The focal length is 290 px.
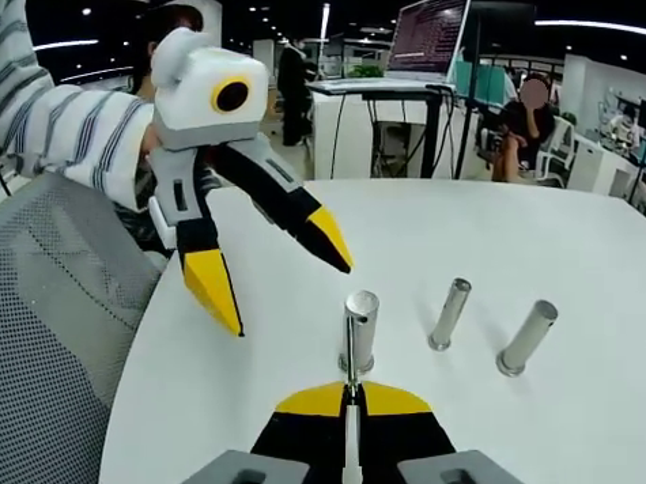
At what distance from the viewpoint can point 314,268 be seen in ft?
0.952

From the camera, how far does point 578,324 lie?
0.653ft

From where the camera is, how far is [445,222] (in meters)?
0.369

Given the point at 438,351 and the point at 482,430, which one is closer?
the point at 482,430

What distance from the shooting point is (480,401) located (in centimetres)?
15.6

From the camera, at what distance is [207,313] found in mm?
238

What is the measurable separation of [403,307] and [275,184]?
5.86 inches

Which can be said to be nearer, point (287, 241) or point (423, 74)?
point (287, 241)

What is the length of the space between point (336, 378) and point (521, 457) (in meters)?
0.146

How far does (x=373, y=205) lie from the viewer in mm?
407

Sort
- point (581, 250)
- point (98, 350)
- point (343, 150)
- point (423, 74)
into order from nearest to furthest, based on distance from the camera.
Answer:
point (98, 350) < point (581, 250) < point (423, 74) < point (343, 150)

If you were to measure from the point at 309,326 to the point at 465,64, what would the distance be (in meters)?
1.931

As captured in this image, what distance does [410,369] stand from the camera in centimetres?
18.7

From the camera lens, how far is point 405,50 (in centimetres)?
60.8

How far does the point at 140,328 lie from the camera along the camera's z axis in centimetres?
21.9

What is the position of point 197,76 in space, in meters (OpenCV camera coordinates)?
(-0.075, -0.099, 0.140)

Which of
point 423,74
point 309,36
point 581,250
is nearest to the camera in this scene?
point 581,250

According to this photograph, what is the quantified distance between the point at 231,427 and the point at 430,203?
1.286ft

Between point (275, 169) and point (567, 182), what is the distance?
3748 millimetres

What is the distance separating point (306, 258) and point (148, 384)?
199 millimetres

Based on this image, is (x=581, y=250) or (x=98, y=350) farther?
(x=581, y=250)

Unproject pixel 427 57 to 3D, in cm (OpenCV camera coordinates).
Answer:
(22.4, -41.2, 51.2)

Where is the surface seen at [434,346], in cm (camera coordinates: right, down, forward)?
(8.7, 8.1, 20.2)
